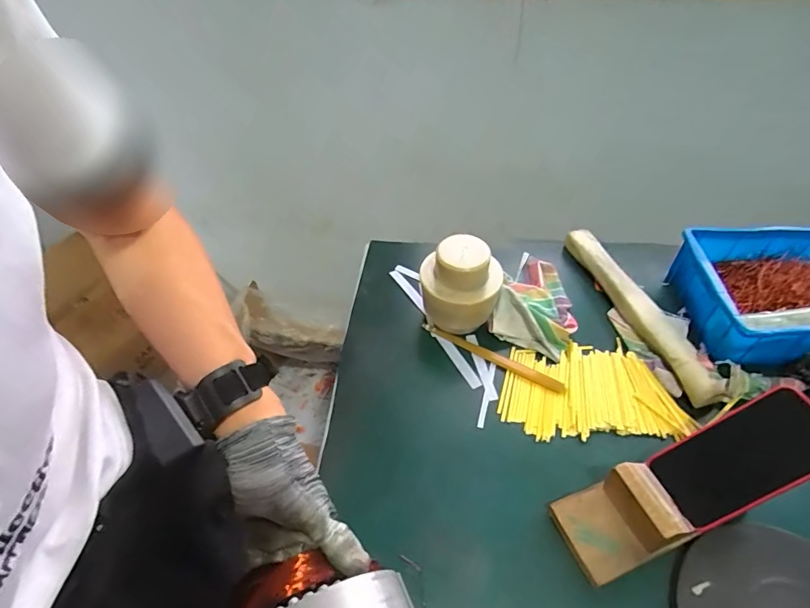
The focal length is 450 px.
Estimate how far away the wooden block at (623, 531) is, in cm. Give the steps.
Edges: (570, 550), (668, 494)
Physical size ≈ 11.4 cm
Apparent size = √((668 - 570)² + (550 - 494)²) = 113 px
Distance = focal length × physical size / apparent size = 450 × 11.4 / 113 = 45.4 cm
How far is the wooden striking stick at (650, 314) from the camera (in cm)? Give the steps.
Edges: (568, 233), (717, 403)
Physical size ≈ 33.1 cm
Apparent size = √((717 - 568)² + (403 - 233)²) = 226 px
Distance = focal length × physical size / apparent size = 450 × 33.1 / 226 = 65.9 cm
